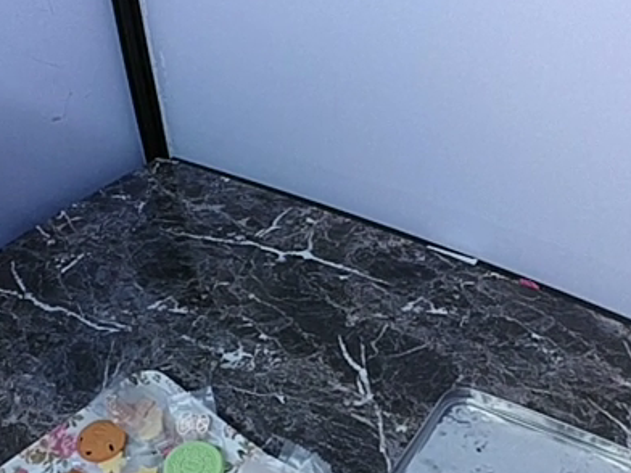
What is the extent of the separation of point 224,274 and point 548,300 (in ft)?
1.09

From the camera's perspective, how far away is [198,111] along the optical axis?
78.4 cm

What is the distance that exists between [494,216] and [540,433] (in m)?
0.25

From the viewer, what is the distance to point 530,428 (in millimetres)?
389

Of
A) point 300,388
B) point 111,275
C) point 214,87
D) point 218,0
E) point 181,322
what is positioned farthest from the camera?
point 214,87

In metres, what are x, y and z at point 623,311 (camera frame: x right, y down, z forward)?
(0.320, 0.071, 0.507)

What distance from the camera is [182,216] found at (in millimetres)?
679

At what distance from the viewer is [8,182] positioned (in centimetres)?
68.5

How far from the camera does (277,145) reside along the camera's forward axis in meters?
0.72

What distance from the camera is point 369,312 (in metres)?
0.51

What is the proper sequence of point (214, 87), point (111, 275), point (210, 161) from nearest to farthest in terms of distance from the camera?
point (111, 275) → point (214, 87) → point (210, 161)

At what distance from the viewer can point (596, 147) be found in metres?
0.46

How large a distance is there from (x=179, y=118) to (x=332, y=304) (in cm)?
44.4

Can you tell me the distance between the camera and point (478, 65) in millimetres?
496

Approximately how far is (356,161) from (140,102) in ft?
1.26

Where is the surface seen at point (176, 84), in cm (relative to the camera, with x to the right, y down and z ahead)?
(-20.3, -22.8, 78.2)

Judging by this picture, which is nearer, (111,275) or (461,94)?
(461,94)

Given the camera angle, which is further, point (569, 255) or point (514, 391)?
point (569, 255)

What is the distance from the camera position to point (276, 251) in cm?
60.4

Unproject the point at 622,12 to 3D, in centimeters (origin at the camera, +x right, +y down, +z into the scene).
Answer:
(25.6, -19.0, 38.8)

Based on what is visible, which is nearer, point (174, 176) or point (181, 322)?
point (181, 322)

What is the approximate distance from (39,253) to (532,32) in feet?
1.98

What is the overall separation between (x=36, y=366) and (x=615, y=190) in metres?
0.57
